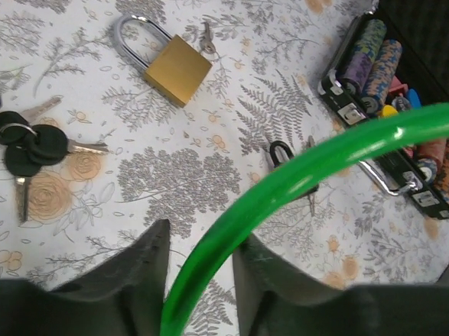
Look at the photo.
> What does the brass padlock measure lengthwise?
About 10.1 cm, I think.
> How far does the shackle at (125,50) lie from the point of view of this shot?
31.1 cm.
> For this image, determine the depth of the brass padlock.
I'd estimate 32.7 cm.
